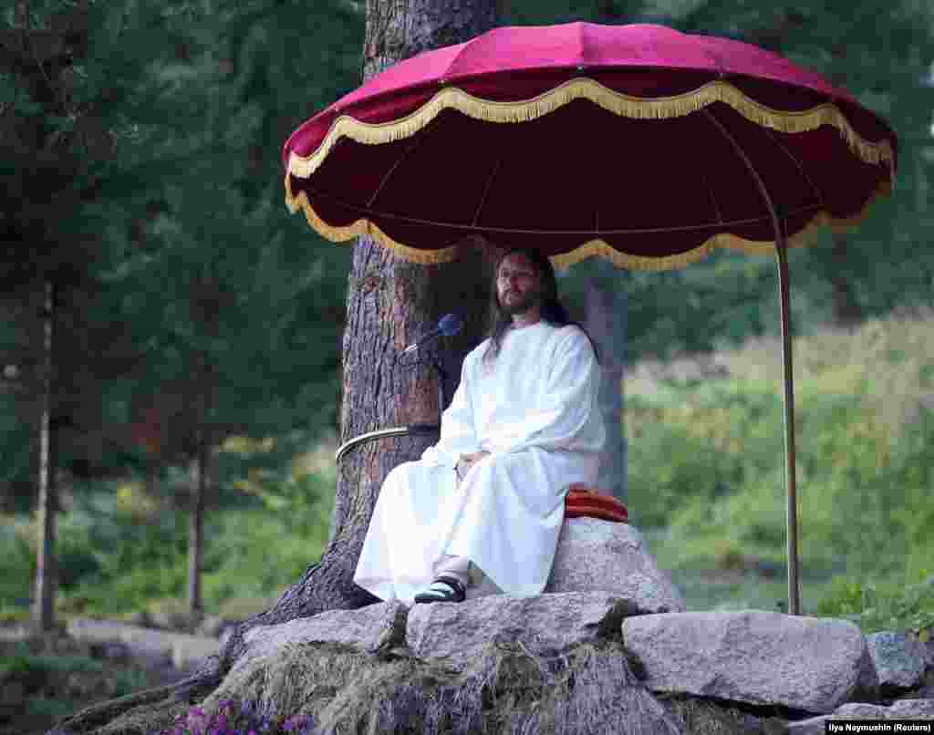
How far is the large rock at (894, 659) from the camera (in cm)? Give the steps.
Edge pixels: (871, 659), (931, 659)
Real size across the view ≈ 26.1 cm
Size in pixels = 931 - 871 = 60 px
Focal length ≈ 1350 px
Depth = focal length * real size / size in pixels = 1350 * 26.1 / 60 = 587.2 cm
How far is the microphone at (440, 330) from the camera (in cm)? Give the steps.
Edge pixels: (402, 351), (462, 326)
Real size across the view ≈ 35.7 cm
Size in pixels = sqrt((462 - 402)^2 + (351 - 326)^2) = 65 px
Depth = focal length * real size / size in pixels = 1350 * 35.7 / 65 = 741.5 cm
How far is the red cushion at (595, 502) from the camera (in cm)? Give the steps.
Edge pixels: (564, 502), (626, 508)
Real size across the view ≈ 31.1 cm
Size in pixels = sqrt((626 - 564)^2 + (508 - 502)^2) = 62 px
Depth = focal length * real size / size in pixels = 1350 * 31.1 / 62 = 677.2 cm
